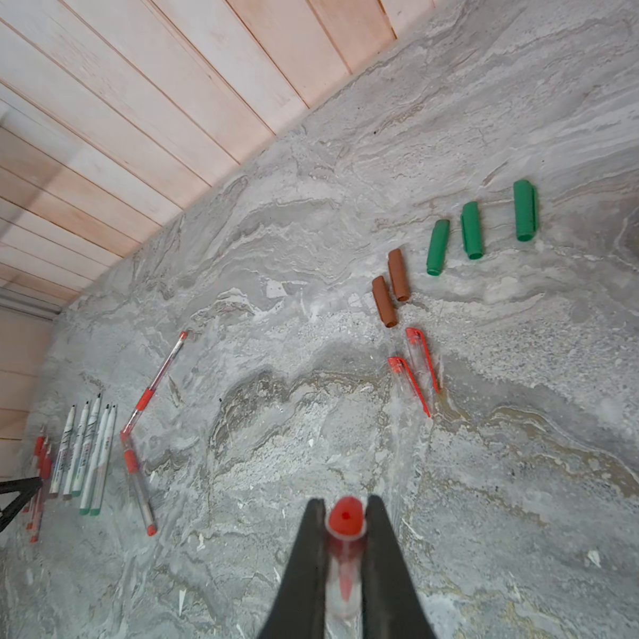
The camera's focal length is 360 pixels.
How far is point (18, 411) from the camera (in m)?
0.760
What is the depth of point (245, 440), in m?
0.350
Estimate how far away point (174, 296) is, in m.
0.518
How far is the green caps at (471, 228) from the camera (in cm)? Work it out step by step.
Physical size ≈ 4.5 cm
Edge pixels: (468, 202), (476, 260)
Apparent size = sqrt((476 - 468)^2 + (260 - 202)^2) = 59 px
Distance = focal length * physical size / apparent size = 360 * 4.5 / 59 = 27.5 cm
